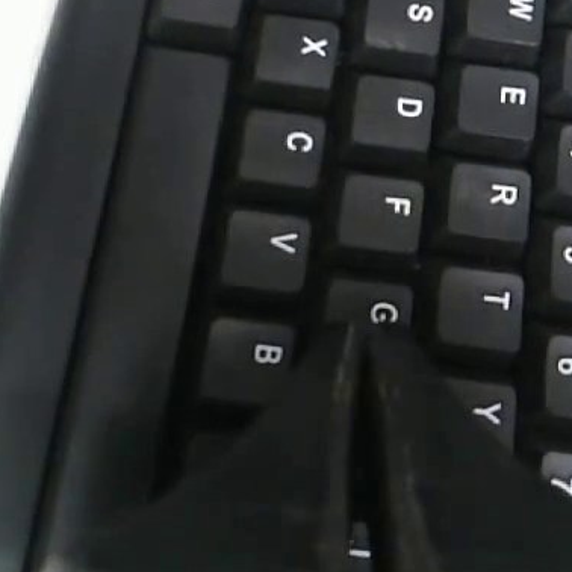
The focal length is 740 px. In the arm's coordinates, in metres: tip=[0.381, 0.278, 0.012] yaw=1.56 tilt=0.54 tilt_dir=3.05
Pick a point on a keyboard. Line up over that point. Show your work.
Keyboard: at (469, 109)
Where the gripper would land: (361, 414)
Error right in the picture ≈ 0.018 m
Error up in the picture ≈ 0.053 m
Picture right, in the arm's axes = (cos(yaw), sin(yaw)) = (cos(1.56), sin(1.56)) = (0.011, 1.000)
Picture up, in the arm's axes = (-sin(yaw), cos(yaw)) = (-1.000, 0.011)
Move = error right × picture right + error up × picture up = 0.018 × (0.011, 1.000) + 0.053 × (-1.000, 0.011) = (-0.053, 0.019) m
New position = tip + move = (0.381, 0.278) + (-0.053, 0.019) = (0.328, 0.297) m
Distance to move = √((-0.053)² + 0.019²) = 0.056 m
Lined up before the move (within 0.02 m)? 0.056 ≥ 0.02, so no
